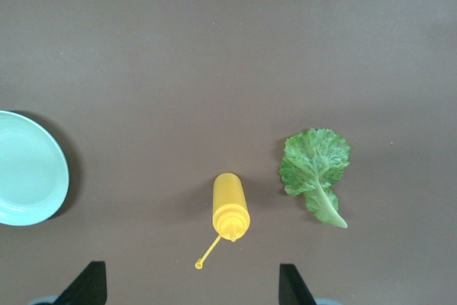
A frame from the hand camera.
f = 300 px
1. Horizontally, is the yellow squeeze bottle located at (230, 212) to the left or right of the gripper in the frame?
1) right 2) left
1
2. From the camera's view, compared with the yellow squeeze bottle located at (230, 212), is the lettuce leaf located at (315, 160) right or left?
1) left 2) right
2
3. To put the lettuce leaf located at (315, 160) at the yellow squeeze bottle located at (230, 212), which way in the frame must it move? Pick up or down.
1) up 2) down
2
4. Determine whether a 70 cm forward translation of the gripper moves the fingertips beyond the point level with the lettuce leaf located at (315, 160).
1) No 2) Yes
2
